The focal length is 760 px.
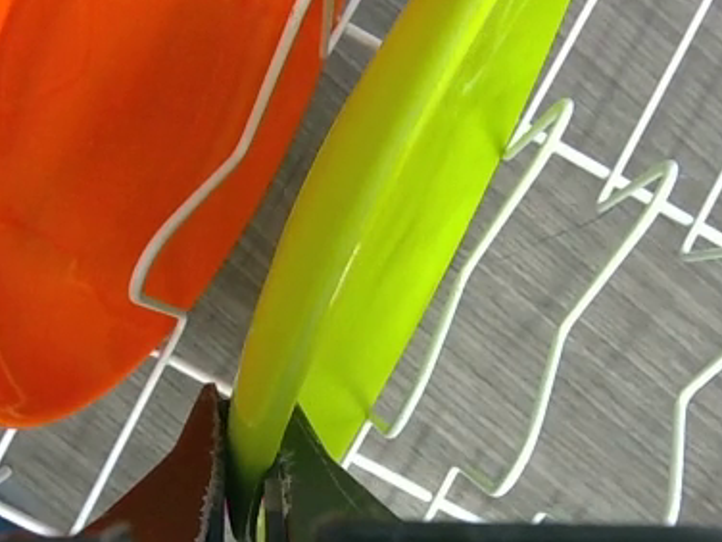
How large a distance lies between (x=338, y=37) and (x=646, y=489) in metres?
0.178

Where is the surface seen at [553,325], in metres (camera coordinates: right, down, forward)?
(0.062, 0.018, 0.253)

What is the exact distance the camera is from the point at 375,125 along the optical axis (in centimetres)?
9.7

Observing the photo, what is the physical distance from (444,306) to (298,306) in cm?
15.1

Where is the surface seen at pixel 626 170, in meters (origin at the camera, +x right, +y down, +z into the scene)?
(0.085, -0.032, 0.258)

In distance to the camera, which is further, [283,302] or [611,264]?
[611,264]

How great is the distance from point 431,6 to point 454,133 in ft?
0.267

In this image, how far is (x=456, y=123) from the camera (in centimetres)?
18.2

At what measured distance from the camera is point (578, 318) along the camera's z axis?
25.5 centimetres

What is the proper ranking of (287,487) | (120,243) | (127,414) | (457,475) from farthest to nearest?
(457,475) → (127,414) → (120,243) → (287,487)

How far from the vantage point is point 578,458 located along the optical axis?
254 millimetres

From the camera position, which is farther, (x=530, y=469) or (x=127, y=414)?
(x=530, y=469)

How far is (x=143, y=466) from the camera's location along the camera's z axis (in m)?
0.226

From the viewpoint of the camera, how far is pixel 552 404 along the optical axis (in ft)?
0.829

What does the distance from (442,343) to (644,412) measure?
0.072 meters

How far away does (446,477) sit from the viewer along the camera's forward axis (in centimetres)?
24.5

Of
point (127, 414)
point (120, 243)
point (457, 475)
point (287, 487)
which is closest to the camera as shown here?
point (287, 487)

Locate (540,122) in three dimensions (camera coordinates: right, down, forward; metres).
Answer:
(0.055, -0.046, 0.247)

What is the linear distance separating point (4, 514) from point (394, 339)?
12.9 cm

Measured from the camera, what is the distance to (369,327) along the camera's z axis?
18.9 cm

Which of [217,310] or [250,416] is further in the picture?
[217,310]

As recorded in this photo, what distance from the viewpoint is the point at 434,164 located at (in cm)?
18.3

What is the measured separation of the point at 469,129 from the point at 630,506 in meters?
0.145
